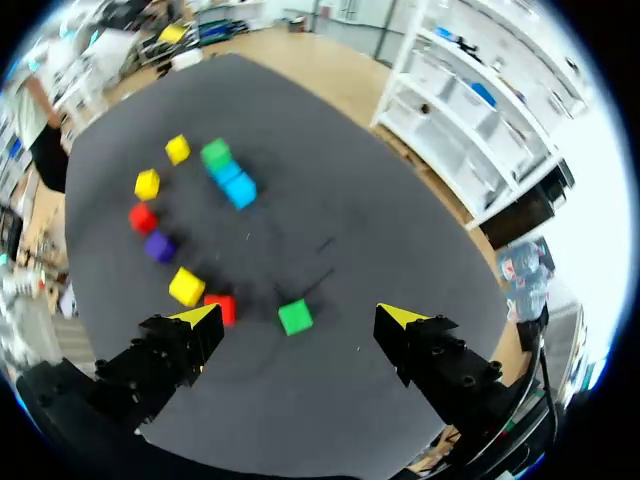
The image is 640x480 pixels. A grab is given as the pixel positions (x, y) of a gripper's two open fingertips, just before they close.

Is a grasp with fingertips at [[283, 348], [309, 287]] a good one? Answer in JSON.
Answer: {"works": true}

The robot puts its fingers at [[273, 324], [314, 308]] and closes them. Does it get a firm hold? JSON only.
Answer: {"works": true}

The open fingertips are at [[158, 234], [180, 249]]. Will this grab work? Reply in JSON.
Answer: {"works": true}

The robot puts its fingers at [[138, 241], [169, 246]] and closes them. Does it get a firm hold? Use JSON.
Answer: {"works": false, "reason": "finger_hits_object"}

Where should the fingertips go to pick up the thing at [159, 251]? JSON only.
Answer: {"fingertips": [[147, 239], [179, 266]]}

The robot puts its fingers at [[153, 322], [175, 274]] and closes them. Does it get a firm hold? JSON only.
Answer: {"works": false, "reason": "slips"}

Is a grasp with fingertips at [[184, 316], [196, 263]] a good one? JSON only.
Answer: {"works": true}

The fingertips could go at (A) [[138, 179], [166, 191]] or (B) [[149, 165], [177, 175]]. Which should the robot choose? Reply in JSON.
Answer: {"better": "A", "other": "misses"}

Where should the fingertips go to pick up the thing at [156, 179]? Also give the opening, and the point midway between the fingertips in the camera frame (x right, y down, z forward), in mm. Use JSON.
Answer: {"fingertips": [[134, 193], [166, 179]], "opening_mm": 69, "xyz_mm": [-265, -78, 282]}

